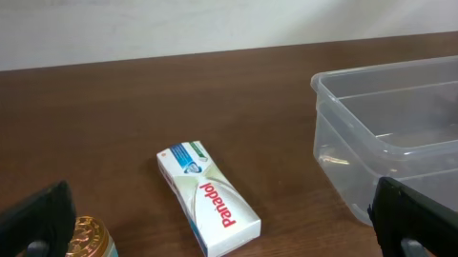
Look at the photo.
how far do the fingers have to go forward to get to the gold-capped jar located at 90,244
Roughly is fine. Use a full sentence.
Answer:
Along where the gripper points, the separation between its tips and the gold-capped jar located at 90,244 is 7 cm.
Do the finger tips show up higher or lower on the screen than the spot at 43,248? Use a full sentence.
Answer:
In the picture, the finger tips appear higher than the spot at 43,248.
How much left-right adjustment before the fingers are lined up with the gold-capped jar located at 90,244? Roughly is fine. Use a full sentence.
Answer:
Lining my fingers up with the gold-capped jar located at 90,244 takes a sideways move of 9 cm to the left.
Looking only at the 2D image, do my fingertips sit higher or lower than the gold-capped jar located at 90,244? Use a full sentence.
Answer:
The fingertips are higher in the 2D image.
